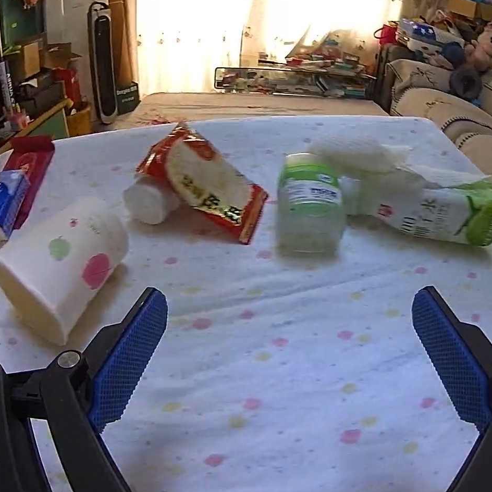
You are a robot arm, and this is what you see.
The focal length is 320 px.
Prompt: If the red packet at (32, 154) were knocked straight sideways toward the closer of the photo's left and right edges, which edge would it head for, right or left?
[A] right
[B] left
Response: B

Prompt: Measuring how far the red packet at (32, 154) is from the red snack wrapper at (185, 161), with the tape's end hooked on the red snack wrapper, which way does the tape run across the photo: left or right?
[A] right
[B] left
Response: B

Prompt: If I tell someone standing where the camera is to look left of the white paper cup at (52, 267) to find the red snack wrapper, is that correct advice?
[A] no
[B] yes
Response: A

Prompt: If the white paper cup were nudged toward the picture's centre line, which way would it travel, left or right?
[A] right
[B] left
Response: A

